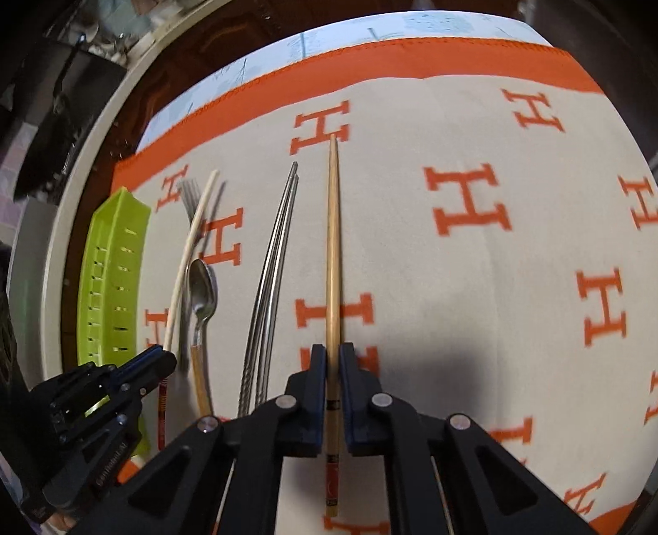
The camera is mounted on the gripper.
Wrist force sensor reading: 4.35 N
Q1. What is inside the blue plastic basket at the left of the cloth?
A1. The basket is green, not blue.

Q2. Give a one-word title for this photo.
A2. Utensils

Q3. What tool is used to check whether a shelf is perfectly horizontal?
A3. A spirit level

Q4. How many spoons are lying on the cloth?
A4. One

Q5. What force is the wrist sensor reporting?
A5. The wrist sensor is reporting a force of 4.35 N.

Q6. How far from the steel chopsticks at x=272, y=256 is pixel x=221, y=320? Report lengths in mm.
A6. 60 millimeters

